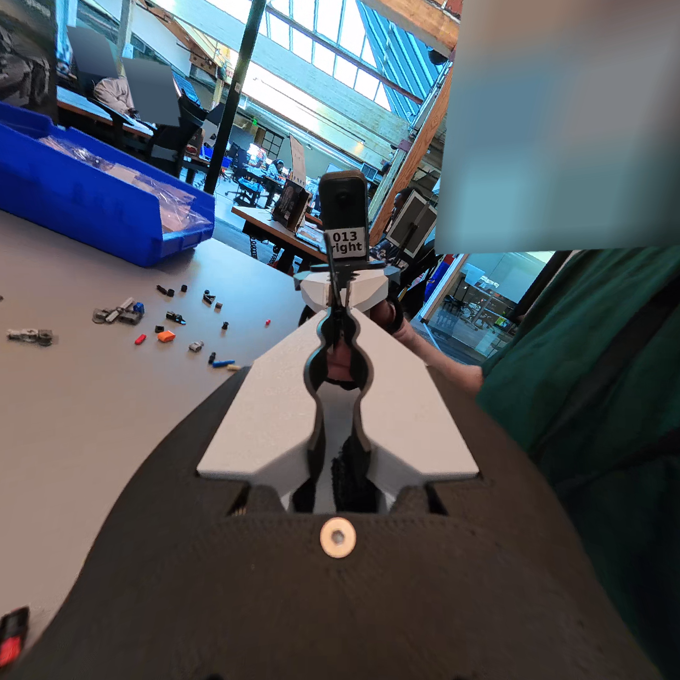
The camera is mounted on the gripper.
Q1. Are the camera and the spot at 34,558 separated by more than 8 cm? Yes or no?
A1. yes

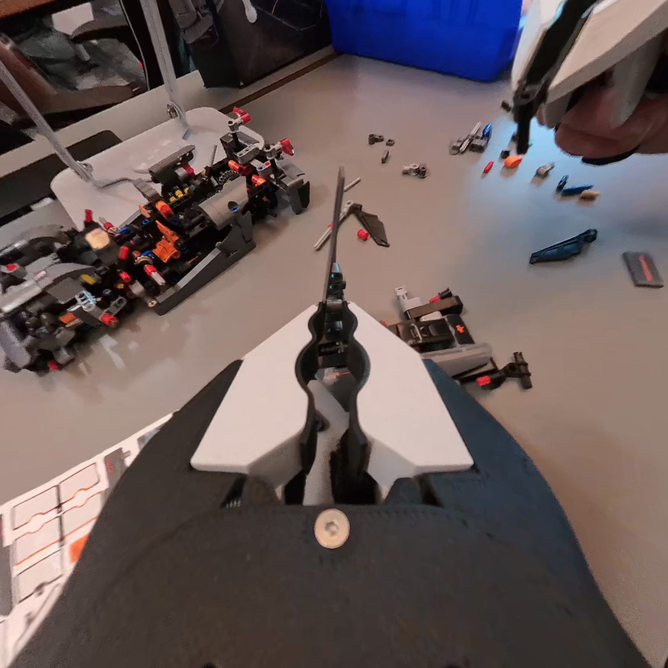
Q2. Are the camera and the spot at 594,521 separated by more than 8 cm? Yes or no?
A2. yes

